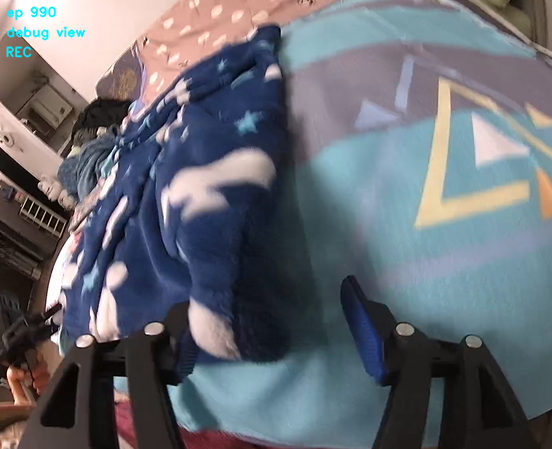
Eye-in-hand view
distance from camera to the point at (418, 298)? Relative to the camera, the point at (418, 298) sits at a depth of 3.9 inches.
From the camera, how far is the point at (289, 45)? From the look of it, the point at (289, 45) is 13.4 inches from the camera.
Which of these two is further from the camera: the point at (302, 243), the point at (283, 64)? Measured from the camera, the farther of the point at (302, 243) and the point at (283, 64) is the point at (283, 64).
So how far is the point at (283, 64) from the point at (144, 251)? The distance separating the point at (283, 64) and the point at (144, 251) is roughly 11.5 inches.
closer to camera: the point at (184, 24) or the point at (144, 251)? Looking at the point at (184, 24) and the point at (144, 251), what sits nearer the lens is the point at (144, 251).
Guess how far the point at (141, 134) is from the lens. The point at (141, 134) appears at a camera distance of 16.6 inches.
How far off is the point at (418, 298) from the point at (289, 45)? The segment joining the point at (289, 45) and the point at (418, 298) has a length of 16.2 inches.
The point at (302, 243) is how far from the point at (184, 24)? A string stretched from the point at (184, 24) to the point at (302, 243) would measure 55.1 inches.
